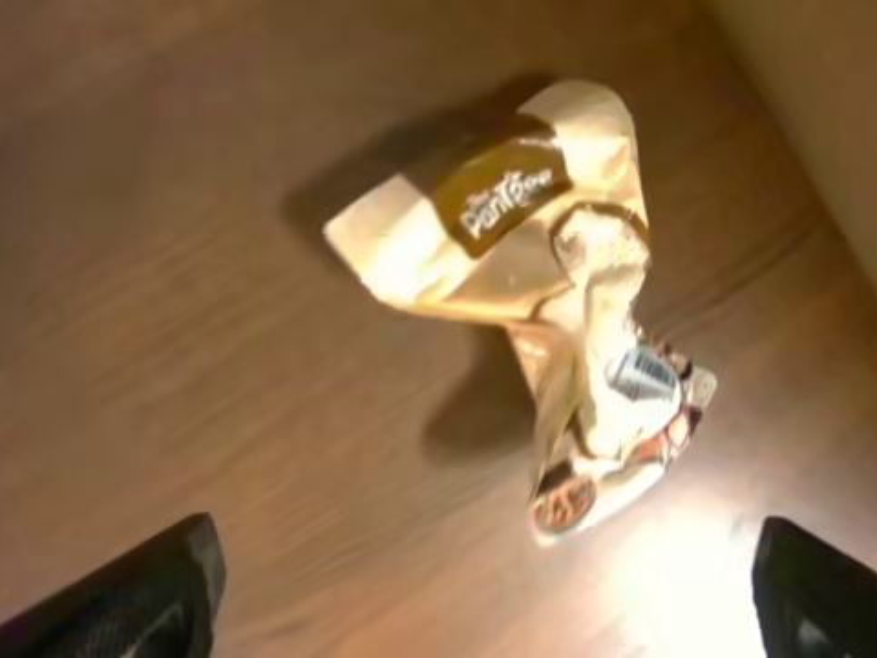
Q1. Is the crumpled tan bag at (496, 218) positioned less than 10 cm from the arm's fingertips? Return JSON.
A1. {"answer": false}

